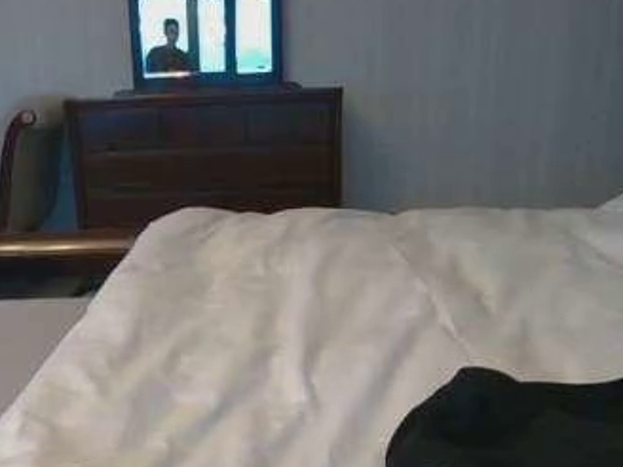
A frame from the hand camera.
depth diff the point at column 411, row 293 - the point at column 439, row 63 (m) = -2.59
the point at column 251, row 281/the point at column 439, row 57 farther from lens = point at column 439, row 57
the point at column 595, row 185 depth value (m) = 3.78
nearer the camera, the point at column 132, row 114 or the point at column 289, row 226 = point at column 289, row 226
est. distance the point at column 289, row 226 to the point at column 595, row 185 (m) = 2.67
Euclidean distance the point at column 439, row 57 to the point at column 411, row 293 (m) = 2.77
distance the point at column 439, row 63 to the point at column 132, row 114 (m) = 1.45
